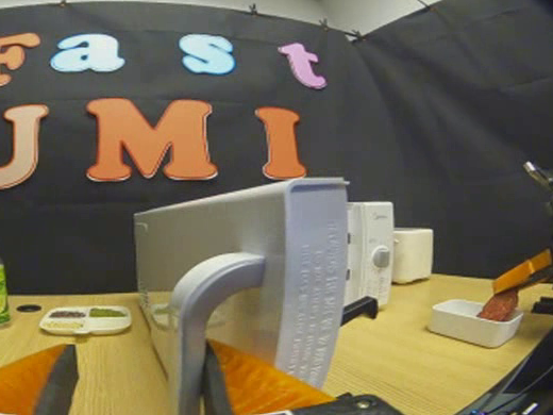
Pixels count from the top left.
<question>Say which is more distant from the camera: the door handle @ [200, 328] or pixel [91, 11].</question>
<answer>I think pixel [91, 11].</answer>
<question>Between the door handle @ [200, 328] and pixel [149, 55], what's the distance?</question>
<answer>approx 1174 millimeters</answer>
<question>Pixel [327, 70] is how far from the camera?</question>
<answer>Looks like 1460 millimeters.</answer>
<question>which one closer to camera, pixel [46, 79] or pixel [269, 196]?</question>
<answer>It's pixel [269, 196].</answer>
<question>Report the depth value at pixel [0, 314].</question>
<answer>It's roughly 406 millimeters from the lens.</answer>
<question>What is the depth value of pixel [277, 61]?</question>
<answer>Estimated at 1319 millimeters.</answer>
